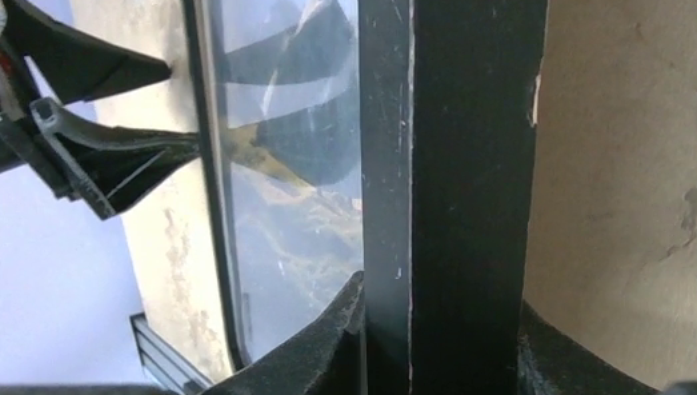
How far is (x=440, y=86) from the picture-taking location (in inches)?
3.22

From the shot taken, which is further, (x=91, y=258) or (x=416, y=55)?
(x=91, y=258)

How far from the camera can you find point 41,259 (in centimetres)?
72.0

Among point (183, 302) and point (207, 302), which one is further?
point (183, 302)

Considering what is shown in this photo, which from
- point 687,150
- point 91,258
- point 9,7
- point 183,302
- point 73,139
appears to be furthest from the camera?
point 91,258

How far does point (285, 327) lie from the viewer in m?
0.391

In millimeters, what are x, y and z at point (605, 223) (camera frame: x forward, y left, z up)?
(175, -82, -8)

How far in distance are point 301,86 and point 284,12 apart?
0.121ft

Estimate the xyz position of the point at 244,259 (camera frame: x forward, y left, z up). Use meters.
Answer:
(0.422, 0.071, -0.044)

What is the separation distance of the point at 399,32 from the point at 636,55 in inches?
4.15

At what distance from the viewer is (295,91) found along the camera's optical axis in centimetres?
30.8

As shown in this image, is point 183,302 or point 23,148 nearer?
point 23,148

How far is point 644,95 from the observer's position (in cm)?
15.5

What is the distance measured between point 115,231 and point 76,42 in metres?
0.388

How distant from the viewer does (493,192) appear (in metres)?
0.087

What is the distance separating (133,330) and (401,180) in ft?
2.555

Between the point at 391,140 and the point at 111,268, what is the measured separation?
0.742 m

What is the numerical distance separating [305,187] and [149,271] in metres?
0.408

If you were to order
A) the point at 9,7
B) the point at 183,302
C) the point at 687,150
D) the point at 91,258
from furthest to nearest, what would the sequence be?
the point at 91,258
the point at 183,302
the point at 9,7
the point at 687,150

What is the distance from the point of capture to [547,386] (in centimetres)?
7.3

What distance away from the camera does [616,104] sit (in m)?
0.163

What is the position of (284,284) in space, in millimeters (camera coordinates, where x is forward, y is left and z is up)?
(375, 39, -55)

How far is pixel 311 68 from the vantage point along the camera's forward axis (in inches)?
11.48
